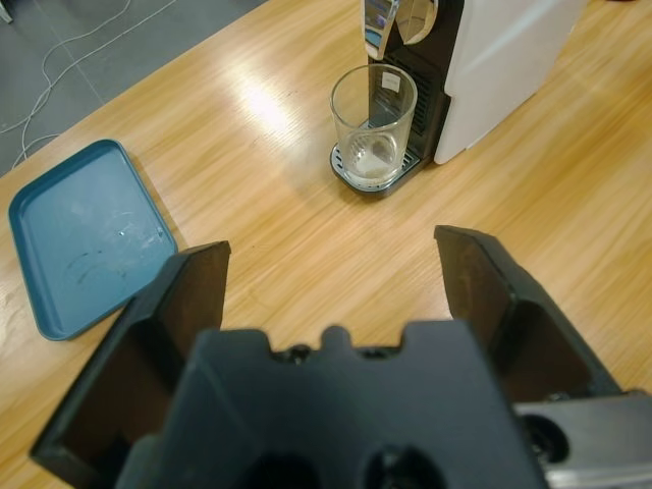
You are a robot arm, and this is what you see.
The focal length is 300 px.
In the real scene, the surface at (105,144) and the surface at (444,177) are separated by 441 millimetres, point to point.
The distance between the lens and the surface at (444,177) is 343 millimetres.
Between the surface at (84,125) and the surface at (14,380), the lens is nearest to the surface at (14,380).
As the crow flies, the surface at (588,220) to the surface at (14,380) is 628 millimetres.
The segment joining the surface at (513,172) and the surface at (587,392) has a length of 339 millimetres.
